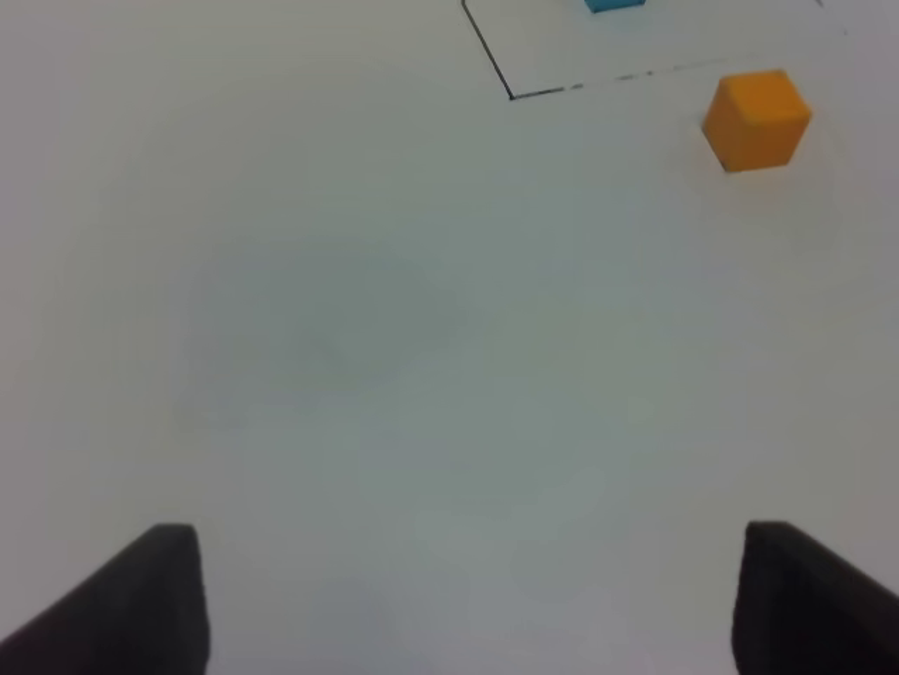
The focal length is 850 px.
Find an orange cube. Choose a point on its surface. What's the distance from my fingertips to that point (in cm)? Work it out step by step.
Where the fingertips would meet: at (480, 550), depth: about 12.4 cm
Orange cube: at (757, 121), depth: about 47.1 cm
Forward = object depth - fingertip depth = 47.1 - 12.4 = 34.7 cm
Right of the fingertips: about 16.2 cm
Down from the fingertips: about -15.1 cm
Distance = sqrt(forward^2 + right^2 + down^2) = sqrt(34.7^2 + 16.2^2 + (-15.1)^2) = 41.2 cm
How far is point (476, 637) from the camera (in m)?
0.34
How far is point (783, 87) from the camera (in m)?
0.49
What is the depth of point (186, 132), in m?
0.50
